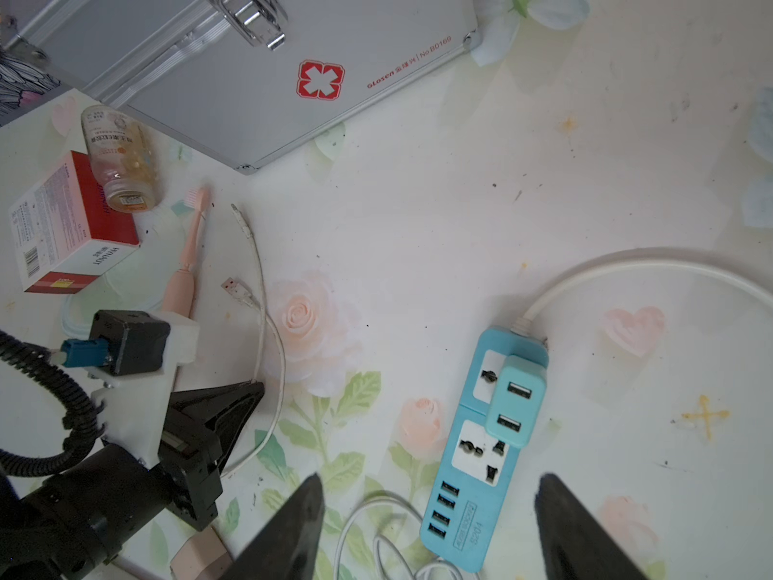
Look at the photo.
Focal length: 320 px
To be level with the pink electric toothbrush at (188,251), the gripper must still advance 262 mm.
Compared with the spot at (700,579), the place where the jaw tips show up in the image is higher.
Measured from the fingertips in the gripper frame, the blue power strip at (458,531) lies 19 mm to the right, 154 mm down and 78 mm forward.
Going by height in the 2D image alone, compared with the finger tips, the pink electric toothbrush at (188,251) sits higher.
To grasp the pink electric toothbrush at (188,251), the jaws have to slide left.
